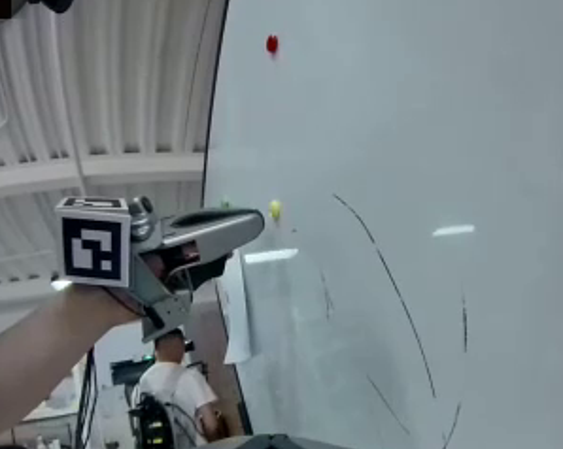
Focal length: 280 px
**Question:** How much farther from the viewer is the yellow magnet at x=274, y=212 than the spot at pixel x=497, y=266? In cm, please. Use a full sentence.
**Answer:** The yellow magnet at x=274, y=212 is more remote from the camera than the spot at pixel x=497, y=266 by 24.6cm.

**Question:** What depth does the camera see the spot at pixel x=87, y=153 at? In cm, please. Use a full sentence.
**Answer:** The z-distance from the camera to the spot at pixel x=87, y=153 is 204.9cm.

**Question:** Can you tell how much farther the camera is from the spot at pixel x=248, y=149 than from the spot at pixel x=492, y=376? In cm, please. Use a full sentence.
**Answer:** How much farther the spot at pixel x=248, y=149 is than the spot at pixel x=492, y=376 from the camera: 33.2cm.

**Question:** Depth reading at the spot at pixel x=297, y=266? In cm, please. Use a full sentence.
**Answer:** The spot at pixel x=297, y=266 appears at a camera distance of 32.2cm.

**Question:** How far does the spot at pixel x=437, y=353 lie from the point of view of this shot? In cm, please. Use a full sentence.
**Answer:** Relative to the camera, the spot at pixel x=437, y=353 sits at a depth of 14.9cm.

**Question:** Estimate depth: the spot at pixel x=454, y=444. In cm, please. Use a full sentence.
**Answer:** Relative to the camera, the spot at pixel x=454, y=444 sits at a depth of 12.7cm.

